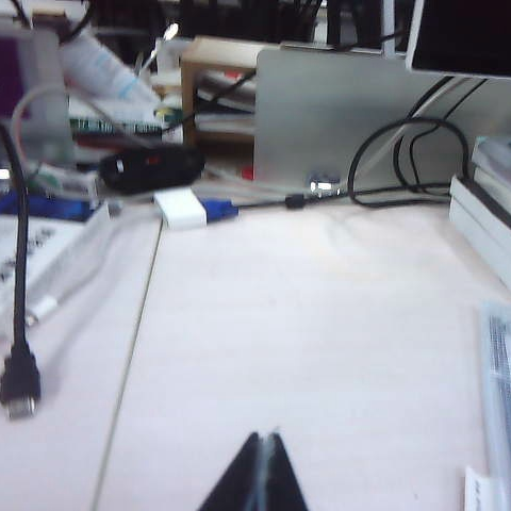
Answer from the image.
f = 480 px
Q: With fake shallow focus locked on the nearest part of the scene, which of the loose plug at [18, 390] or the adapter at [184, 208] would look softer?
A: the adapter
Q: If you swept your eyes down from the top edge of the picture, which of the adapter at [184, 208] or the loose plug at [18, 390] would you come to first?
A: the adapter
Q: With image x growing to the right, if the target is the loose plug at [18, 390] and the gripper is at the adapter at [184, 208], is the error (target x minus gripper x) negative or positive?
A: negative
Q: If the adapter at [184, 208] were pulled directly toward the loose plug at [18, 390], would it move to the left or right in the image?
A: left
